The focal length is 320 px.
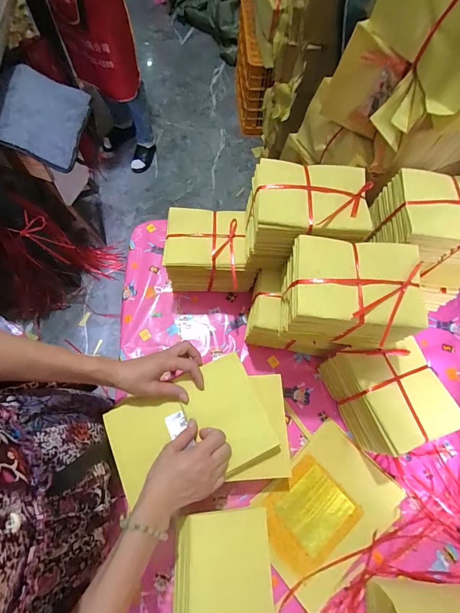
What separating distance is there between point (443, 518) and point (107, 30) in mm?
1708

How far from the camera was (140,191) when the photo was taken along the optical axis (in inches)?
64.42

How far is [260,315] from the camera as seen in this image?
51.6 cm

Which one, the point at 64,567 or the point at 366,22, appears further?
the point at 366,22

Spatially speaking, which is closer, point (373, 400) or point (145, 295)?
point (373, 400)

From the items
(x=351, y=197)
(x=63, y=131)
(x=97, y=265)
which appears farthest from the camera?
(x=97, y=265)

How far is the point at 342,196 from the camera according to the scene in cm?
44.8

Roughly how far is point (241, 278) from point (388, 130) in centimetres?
34.5

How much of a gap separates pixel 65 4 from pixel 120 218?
0.791 meters

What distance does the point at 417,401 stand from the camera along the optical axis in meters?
0.467

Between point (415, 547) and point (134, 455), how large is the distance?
47.9 centimetres

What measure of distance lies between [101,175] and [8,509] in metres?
1.762

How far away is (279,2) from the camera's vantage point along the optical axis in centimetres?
119.0

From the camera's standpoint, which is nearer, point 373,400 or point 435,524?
point 373,400

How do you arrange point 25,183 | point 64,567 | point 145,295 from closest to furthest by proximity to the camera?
1. point 64,567
2. point 145,295
3. point 25,183

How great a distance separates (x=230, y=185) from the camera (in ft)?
5.388

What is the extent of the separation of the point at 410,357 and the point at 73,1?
1.526m

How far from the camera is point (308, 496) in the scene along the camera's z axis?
0.532m

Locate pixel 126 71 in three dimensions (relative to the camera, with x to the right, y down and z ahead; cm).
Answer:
(-43.3, -98.2, 131.9)

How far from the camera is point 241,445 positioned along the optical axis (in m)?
0.478

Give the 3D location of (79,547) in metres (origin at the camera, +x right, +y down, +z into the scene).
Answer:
(-0.166, 0.265, 0.348)

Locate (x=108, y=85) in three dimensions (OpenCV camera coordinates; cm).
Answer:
(-55.3, -100.1, 143.4)

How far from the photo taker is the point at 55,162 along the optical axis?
1.007 m
